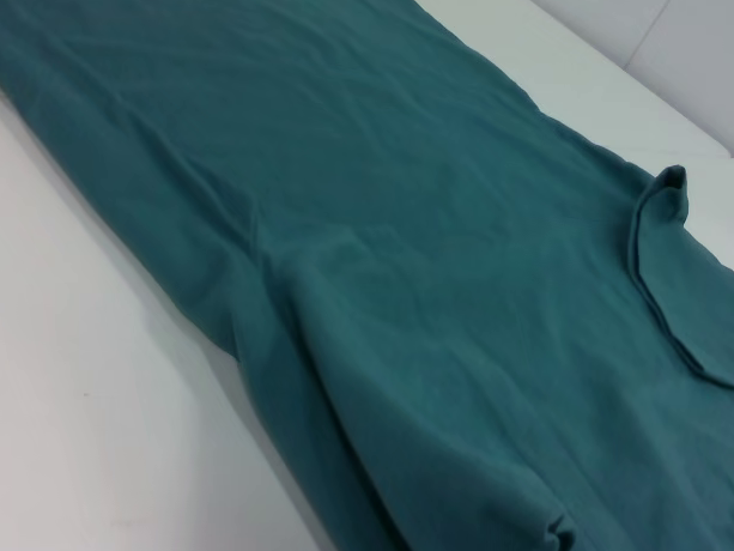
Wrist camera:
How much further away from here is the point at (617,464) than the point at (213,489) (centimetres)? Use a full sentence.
The point at (617,464) is farther from the camera than the point at (213,489) by 8.5 centimetres.
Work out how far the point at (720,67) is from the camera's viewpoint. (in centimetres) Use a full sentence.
The point at (720,67) lies at roughly 88.1 centimetres from the camera.
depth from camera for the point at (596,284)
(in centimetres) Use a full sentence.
The estimated depth of the point at (596,284) from the camera is 44.1 centimetres.
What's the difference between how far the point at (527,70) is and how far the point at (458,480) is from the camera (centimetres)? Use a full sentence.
Depth-wise, the point at (527,70) exceeds the point at (458,480) by 52.6 centimetres.
